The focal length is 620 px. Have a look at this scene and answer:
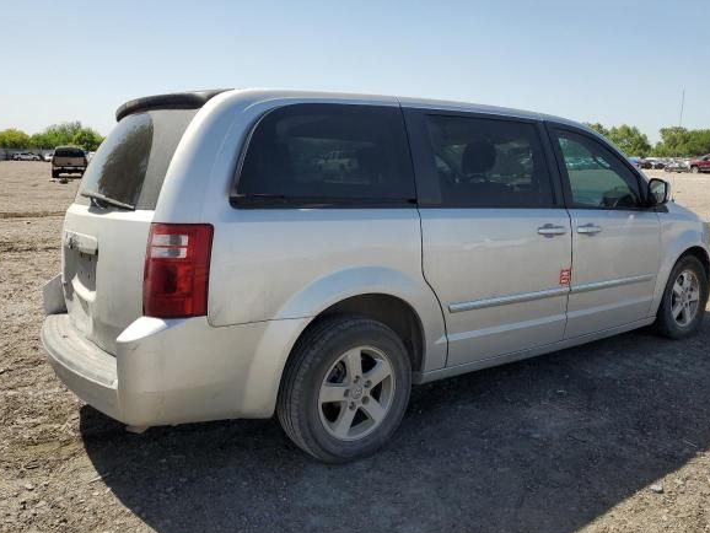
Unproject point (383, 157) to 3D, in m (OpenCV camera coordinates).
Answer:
(0.16, -0.59, 3.33)

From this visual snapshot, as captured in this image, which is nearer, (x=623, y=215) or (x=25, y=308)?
(x=623, y=215)

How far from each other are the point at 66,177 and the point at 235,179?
3459 cm

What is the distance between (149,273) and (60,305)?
1.38 meters

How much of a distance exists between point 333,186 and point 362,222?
0.24 m

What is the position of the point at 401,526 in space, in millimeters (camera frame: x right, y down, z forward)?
(200, 1124, 2651)

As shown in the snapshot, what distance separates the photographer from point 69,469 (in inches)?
122

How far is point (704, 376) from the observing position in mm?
4440

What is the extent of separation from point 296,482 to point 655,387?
2659 mm

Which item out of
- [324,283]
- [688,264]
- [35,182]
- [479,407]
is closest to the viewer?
[324,283]

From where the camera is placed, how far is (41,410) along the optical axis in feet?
12.3

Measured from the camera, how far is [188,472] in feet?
10.2

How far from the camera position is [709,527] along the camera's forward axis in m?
2.65

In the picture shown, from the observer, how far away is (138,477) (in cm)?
305

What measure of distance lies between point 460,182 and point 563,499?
1787 millimetres

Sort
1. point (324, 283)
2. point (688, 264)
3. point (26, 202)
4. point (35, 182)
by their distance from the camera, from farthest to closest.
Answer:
point (35, 182) → point (26, 202) → point (688, 264) → point (324, 283)

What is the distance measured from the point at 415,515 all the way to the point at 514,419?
48.3 inches

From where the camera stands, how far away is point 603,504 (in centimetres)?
283

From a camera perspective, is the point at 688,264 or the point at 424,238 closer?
the point at 424,238

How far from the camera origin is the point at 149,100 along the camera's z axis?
333 cm

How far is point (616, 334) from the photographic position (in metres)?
5.14

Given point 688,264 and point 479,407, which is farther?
point 688,264

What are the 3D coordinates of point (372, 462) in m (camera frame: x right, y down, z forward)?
(0.09, 1.03, 3.22)
